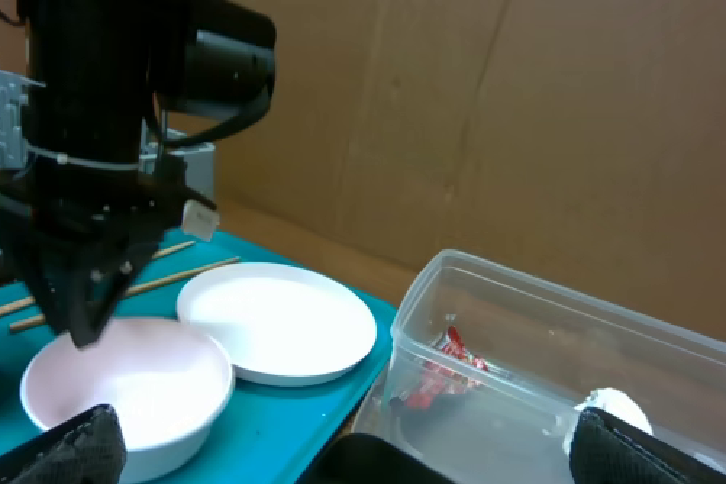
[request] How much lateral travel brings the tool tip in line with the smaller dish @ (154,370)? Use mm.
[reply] left: 132
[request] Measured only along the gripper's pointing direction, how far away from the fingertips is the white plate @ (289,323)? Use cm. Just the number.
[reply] 31.4
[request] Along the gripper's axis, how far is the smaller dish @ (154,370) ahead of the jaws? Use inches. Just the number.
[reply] 7.4
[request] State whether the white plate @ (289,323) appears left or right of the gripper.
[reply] left
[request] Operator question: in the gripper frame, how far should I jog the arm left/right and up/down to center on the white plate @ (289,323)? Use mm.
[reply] left: 56 / down: 174
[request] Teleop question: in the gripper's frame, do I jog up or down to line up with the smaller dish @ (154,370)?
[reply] down
